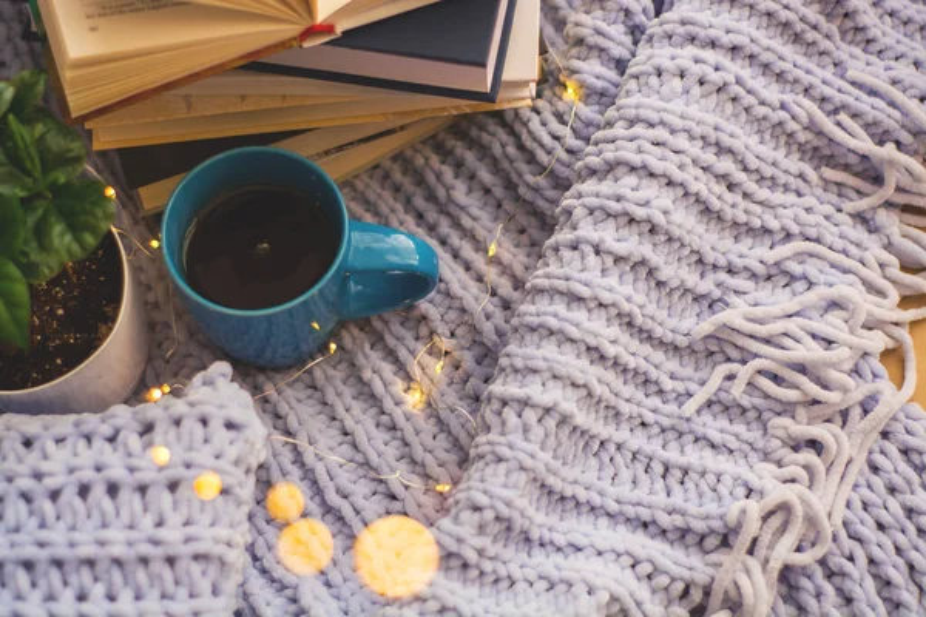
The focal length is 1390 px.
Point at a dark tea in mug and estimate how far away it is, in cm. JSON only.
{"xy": [260, 247], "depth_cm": 62.6}
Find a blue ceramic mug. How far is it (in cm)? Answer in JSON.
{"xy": [323, 306], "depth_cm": 61.4}
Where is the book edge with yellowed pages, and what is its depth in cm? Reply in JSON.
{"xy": [277, 102], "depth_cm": 65.1}
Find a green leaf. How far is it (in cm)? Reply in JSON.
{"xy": [64, 227], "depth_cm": 53.9}
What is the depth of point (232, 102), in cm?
64.9
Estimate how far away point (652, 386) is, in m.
0.64
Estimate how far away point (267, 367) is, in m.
0.66
